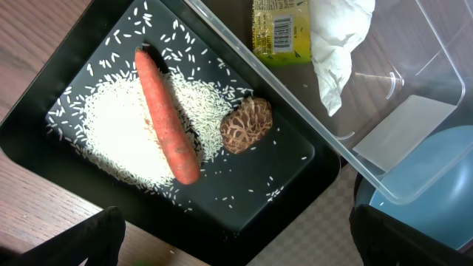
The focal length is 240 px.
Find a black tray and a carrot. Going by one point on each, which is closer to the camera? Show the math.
Black tray: pixel (296, 170), depth ≈ 29.5 cm
Carrot: pixel (166, 117), depth ≈ 22.2 cm
Compare the depths: 22.2 < 29.5
Answer: carrot
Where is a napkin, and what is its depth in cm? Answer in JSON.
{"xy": [336, 37], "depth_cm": 22.6}
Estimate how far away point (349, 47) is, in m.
0.230
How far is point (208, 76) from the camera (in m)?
0.238
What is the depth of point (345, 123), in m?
0.286
